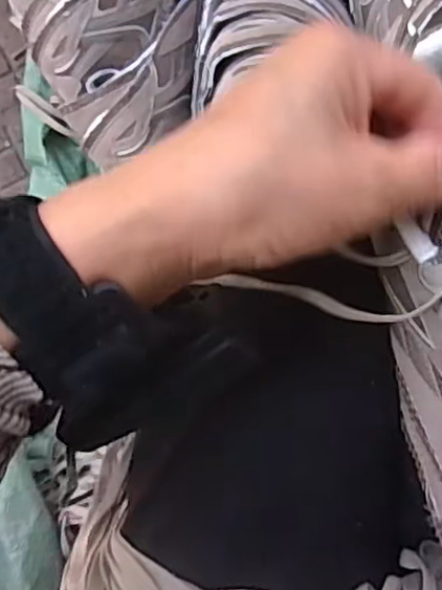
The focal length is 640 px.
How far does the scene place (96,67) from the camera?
0.654m

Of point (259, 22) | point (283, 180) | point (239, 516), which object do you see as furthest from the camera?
point (259, 22)

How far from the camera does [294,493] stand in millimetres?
313

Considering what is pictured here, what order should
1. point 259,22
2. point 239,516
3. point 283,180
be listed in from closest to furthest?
point 283,180, point 239,516, point 259,22

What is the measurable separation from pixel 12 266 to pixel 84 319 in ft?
0.075

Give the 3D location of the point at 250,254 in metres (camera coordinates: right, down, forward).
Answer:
(0.010, -0.013, 0.188)

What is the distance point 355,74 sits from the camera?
0.189 meters

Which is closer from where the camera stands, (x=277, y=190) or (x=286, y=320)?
(x=277, y=190)

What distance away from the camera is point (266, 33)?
23.72 inches

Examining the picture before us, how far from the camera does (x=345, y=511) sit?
0.310 meters

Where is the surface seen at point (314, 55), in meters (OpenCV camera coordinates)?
(0.028, -0.073, 0.185)

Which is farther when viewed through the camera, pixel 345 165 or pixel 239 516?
pixel 239 516

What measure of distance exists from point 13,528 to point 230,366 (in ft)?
1.722

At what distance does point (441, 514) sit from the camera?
297mm

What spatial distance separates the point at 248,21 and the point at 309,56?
46.7 cm

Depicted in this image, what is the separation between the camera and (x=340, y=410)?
1.040 feet

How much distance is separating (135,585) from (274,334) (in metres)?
0.127

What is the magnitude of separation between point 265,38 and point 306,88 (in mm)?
461

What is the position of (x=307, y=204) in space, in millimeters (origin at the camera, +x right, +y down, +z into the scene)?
(25, -26, 182)

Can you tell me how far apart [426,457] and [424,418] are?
2.1cm

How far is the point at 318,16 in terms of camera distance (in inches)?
25.07

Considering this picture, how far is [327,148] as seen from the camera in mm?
182
